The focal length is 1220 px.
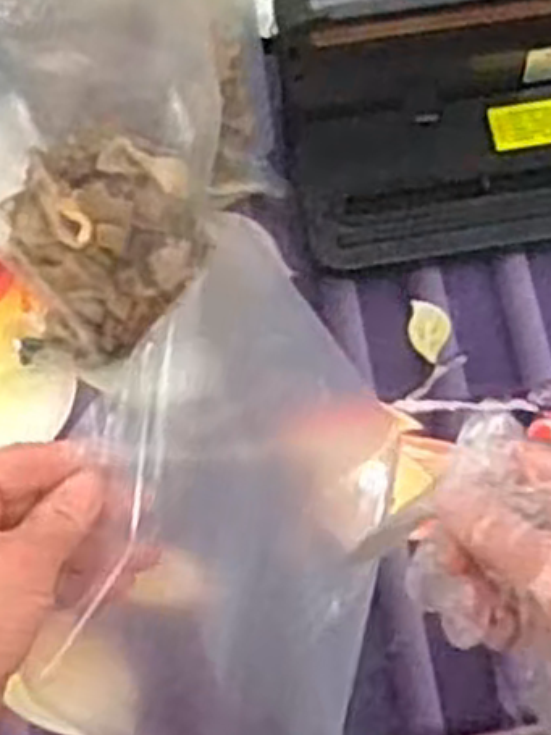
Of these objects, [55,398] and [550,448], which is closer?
[550,448]

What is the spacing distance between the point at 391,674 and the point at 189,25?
0.380m

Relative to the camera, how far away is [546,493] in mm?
443

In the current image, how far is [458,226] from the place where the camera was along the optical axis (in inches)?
29.11

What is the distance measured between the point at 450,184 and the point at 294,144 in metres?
0.100

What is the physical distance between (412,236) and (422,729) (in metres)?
0.288

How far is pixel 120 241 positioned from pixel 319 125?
17.3 centimetres

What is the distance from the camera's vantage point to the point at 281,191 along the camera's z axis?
0.759m

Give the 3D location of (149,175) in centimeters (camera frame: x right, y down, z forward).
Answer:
(-6.9, -10.5, 67.2)

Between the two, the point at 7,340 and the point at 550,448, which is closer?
the point at 550,448

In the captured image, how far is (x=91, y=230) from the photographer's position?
2.112 feet

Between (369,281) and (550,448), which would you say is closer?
(550,448)

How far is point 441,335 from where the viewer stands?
73.2 cm

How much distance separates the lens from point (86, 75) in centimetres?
68.7

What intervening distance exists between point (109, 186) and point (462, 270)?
8.79 inches

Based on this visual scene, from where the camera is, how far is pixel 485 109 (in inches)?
29.94

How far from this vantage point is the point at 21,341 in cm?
73.3

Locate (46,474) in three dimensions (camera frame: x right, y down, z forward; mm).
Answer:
(-86, 40, 469)

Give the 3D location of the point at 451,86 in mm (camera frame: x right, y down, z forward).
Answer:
(112, -179, 770)

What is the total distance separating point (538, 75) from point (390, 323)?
0.186 m

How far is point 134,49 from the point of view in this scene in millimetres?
687
